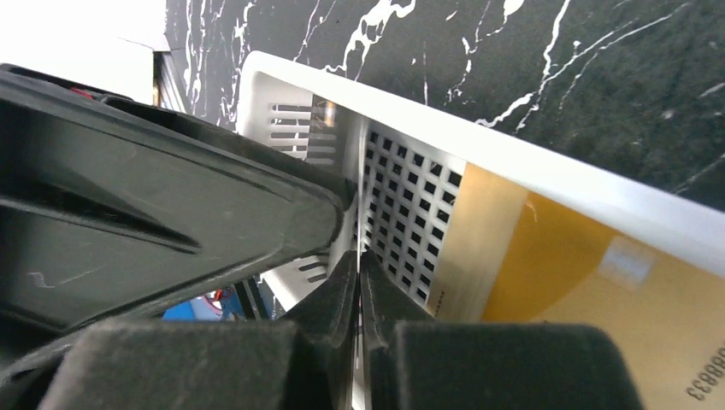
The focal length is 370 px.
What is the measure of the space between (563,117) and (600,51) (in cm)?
1.8

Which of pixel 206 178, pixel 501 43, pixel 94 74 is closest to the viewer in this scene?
pixel 206 178

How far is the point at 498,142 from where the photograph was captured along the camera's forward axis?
0.292ft

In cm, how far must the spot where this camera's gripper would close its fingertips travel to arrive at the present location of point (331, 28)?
11.7

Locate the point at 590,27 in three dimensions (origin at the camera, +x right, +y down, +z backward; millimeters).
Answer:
(59, -47, -95)

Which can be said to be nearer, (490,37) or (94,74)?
(490,37)

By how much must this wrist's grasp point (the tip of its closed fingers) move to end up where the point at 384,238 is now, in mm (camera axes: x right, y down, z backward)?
(11, -6, -17)

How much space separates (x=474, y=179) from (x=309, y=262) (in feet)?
0.33

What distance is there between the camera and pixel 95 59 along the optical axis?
486 mm

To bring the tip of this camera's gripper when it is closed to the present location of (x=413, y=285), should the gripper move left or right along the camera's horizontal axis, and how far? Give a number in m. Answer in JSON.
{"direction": "right", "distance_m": 0.023}

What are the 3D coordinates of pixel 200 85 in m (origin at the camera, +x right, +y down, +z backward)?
(-0.172, -0.130, -0.389)

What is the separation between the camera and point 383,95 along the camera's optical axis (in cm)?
10.9

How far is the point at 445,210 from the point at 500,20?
0.06m

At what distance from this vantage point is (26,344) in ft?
0.29

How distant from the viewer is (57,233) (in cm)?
8.4

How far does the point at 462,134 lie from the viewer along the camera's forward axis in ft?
0.31

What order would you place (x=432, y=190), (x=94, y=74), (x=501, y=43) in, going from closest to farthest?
1. (x=501, y=43)
2. (x=432, y=190)
3. (x=94, y=74)

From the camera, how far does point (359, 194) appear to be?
6.77 inches

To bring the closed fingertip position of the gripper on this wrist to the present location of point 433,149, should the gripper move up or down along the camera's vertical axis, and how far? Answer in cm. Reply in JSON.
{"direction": "up", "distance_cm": 4.1}

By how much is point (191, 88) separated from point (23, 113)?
0.38 m

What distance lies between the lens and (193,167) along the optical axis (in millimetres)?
83

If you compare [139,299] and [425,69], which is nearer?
[139,299]

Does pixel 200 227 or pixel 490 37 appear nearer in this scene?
pixel 200 227

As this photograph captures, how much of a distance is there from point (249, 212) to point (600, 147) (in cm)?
9.2

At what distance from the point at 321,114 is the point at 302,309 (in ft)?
0.36

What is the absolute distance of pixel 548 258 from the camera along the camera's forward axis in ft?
0.35

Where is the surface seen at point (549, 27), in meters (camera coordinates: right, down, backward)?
(0.052, -0.051, -0.103)
